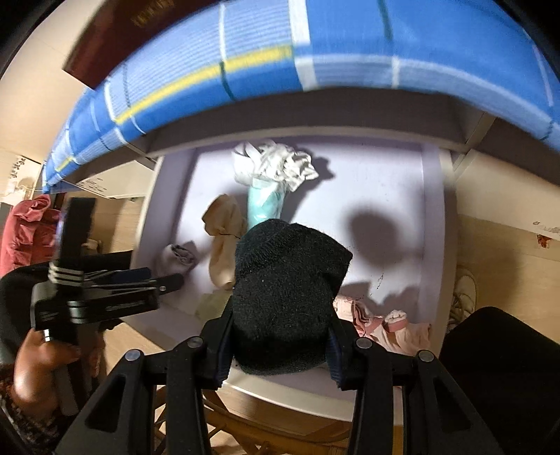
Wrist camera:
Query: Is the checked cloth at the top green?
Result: No, it's mostly blue.
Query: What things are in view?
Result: Crumpled sock-like items on a white surface, a blue checked cloth, black gripper fingers and a hand holding a black device.
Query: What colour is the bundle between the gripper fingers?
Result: Black
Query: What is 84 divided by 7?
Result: 12
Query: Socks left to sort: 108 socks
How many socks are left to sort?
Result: 108 socks
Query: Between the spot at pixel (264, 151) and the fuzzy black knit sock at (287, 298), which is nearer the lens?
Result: the fuzzy black knit sock at (287, 298)
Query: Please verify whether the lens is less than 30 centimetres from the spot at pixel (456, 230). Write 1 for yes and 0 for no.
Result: 1
